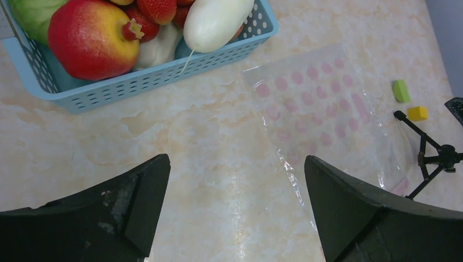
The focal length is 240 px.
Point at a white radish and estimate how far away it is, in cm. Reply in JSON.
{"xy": [216, 17], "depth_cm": 24.1}
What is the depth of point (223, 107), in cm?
36.2
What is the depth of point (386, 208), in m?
0.069
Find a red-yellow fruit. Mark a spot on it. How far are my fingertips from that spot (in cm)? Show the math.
Where the fingertips would meet: pixel (235, 161), depth ≈ 14.9 cm
Red-yellow fruit: pixel (158, 10), depth ≈ 22.5 cm
Forward = object depth - fingertip depth = 22.5 - 14.9 = 7.6 cm
Right of the fingertips ≈ -7.4 cm
Down from the fingertips ≈ -13.5 cm
Distance = √(forward² + right² + down²) = √(7.6² + (-7.4)² + (-13.5)²) = 17.2 cm
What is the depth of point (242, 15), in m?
0.270
